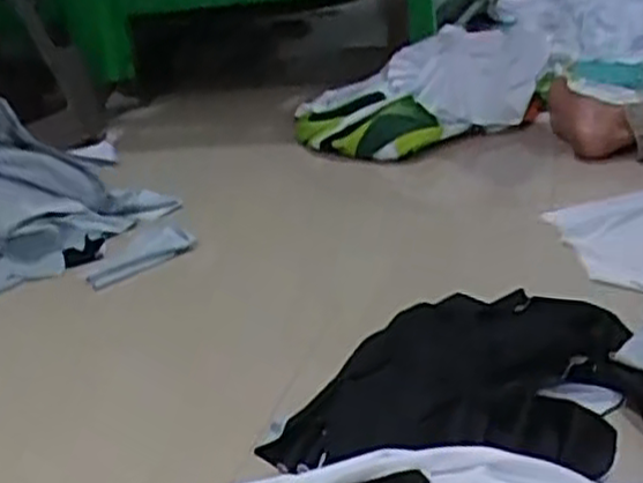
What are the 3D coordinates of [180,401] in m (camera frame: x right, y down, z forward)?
(-0.291, 0.330, 1.723)

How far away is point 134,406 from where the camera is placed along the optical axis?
68.15 inches

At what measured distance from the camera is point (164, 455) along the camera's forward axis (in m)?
1.795

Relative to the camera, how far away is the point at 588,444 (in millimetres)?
764

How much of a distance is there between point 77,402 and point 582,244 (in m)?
1.064

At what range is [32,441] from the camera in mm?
1729

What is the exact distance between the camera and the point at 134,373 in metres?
1.691

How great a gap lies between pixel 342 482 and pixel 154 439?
3.773ft

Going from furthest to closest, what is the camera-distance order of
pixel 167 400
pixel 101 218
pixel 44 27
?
1. pixel 44 27
2. pixel 167 400
3. pixel 101 218

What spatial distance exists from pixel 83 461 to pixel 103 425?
9.8 centimetres

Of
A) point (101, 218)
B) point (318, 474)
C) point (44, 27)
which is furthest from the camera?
point (44, 27)

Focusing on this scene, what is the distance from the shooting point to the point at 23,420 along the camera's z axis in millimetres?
1694

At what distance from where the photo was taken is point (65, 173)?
138.5 cm

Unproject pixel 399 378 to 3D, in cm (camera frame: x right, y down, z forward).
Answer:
(8.1, 14.1, 86.6)

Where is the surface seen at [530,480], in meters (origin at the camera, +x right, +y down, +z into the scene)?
(0.171, 0.195, 0.691)

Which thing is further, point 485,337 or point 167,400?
point 167,400

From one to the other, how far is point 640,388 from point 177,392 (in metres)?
1.089

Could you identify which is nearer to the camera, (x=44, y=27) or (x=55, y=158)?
(x=55, y=158)

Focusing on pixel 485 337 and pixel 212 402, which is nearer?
pixel 485 337

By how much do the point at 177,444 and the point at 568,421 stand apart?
3.819 ft

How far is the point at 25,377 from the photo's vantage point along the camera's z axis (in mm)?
1651

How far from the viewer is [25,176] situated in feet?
4.458

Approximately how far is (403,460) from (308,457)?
0.128 m
